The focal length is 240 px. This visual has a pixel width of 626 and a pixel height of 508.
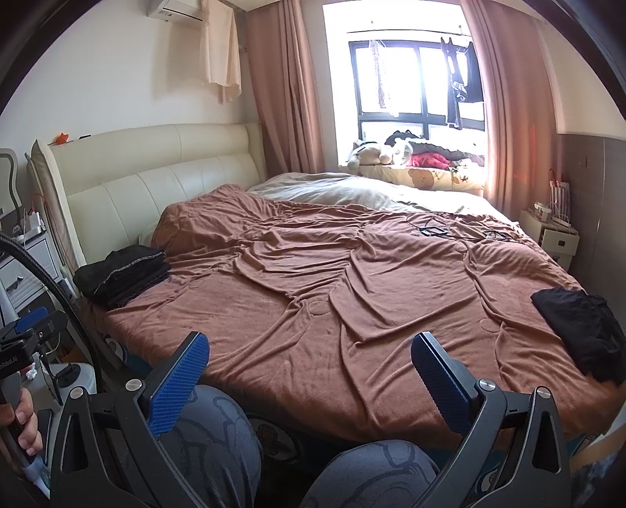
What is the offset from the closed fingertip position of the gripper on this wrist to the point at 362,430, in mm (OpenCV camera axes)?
(70, 184, 147)

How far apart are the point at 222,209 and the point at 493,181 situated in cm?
173.4

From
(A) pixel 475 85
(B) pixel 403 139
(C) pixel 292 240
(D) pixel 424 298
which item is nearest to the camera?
(D) pixel 424 298

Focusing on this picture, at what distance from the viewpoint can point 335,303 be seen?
506mm

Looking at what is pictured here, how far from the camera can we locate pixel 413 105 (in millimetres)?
2042

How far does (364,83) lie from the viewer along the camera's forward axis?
2133mm

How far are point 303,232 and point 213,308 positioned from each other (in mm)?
476

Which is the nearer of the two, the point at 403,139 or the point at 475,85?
the point at 475,85

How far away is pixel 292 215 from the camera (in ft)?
3.800

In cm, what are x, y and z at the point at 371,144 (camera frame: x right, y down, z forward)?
(48.4, -95.6, 173.3)

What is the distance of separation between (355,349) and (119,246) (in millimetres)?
1022

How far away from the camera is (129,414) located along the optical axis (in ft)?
0.167

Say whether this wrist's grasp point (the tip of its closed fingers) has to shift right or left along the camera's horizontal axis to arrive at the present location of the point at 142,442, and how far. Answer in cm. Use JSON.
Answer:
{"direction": "left", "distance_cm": 4.7}

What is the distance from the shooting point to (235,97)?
1545mm

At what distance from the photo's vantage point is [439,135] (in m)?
2.045

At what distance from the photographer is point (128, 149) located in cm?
84.7

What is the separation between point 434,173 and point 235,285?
1.582 meters

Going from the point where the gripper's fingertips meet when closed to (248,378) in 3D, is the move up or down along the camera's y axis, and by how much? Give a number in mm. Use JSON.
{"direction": "down", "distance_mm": 137}

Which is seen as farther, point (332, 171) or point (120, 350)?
point (332, 171)

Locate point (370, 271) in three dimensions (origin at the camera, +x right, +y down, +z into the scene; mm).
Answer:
(157, 13, 633)

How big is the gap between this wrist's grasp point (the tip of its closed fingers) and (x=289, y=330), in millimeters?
333

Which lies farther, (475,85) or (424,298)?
(475,85)

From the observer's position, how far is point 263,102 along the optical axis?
165.3 centimetres

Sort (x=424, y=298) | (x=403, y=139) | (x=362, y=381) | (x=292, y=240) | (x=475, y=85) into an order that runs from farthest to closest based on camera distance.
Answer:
(x=403, y=139) > (x=475, y=85) > (x=292, y=240) > (x=424, y=298) > (x=362, y=381)

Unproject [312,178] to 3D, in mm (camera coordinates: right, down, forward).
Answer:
(15, -592, 1590)

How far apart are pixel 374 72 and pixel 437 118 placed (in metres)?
0.869

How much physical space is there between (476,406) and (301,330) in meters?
0.401
